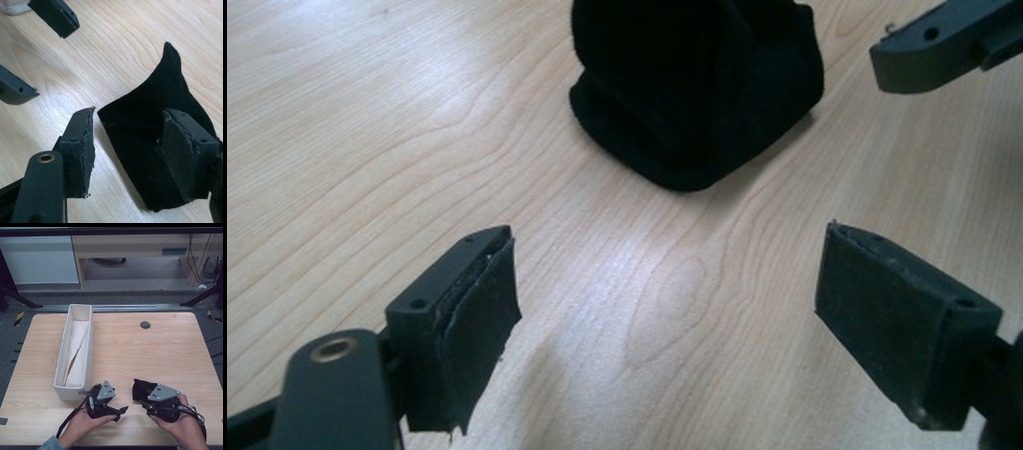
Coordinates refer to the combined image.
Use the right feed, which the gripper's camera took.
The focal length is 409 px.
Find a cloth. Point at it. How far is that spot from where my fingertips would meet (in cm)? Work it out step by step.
Where the fingertips would meet: at (660, 251), depth ≈ 11.4 cm
Cloth: at (695, 90), depth ≈ 14.9 cm
Forward = object depth − fingertip depth = 14.9 − 11.4 = 3.5 cm
Right of the fingertips ≈ 1.6 cm
Down from the fingertips ≈ -5.7 cm
Straight-line distance = √(forward² + right² + down²) = √(3.5² + 1.6² + (-5.7)²) = 6.9 cm
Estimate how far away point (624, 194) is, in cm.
16.0
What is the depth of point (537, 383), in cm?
12.0
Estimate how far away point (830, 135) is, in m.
0.182
